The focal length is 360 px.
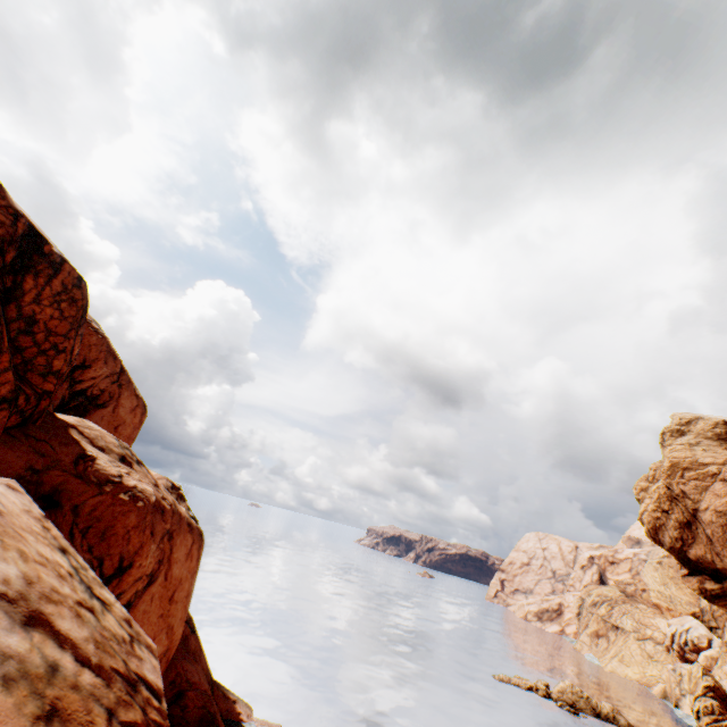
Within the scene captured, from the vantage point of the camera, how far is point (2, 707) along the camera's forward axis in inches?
109

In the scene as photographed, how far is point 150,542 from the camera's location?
602 inches

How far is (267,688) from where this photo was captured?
3472 cm

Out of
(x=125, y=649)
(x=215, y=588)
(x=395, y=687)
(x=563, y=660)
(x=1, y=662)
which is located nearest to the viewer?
(x=1, y=662)

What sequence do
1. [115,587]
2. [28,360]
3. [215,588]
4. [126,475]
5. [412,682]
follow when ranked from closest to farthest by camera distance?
[28,360], [115,587], [126,475], [412,682], [215,588]

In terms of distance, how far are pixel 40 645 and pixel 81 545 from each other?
37.3ft

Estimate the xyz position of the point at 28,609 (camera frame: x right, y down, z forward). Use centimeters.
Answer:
(-338, 249, 368)

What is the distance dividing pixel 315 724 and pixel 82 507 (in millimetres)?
32378

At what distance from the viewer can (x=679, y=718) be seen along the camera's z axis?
56.8m

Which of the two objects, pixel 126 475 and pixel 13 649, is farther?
pixel 126 475

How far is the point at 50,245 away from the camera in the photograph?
12.2 meters

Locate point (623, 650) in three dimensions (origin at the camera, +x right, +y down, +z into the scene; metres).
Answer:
(55.25, 61.05, 77.38)

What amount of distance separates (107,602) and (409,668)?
5831 cm

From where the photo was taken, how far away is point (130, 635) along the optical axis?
505 centimetres

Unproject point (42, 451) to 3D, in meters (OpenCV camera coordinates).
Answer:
(-10.88, 2.98, 12.32)

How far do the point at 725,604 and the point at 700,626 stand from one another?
47.5 metres

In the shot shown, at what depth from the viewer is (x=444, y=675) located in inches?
1951

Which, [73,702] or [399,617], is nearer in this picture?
[73,702]

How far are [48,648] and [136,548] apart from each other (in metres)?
12.5

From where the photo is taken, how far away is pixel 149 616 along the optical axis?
17.9m

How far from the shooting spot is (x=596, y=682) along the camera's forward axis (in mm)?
64812

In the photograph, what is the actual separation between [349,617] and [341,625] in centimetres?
641
